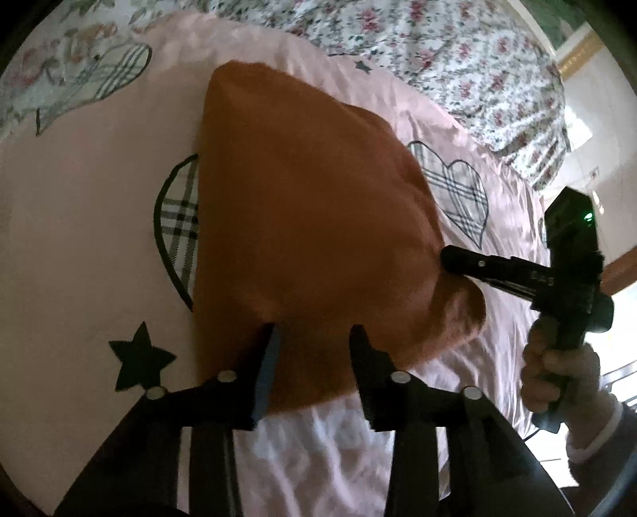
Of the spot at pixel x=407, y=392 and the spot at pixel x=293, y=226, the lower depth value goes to the spot at pixel x=407, y=392.
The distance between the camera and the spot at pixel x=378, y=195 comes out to 7.6 inches.
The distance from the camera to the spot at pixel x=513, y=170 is 21.5 inches.
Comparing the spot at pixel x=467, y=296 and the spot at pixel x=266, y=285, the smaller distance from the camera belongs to the spot at pixel x=266, y=285.
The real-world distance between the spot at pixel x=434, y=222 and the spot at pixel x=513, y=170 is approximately 26.2 inches.
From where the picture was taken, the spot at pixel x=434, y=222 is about 8.9 inches away.
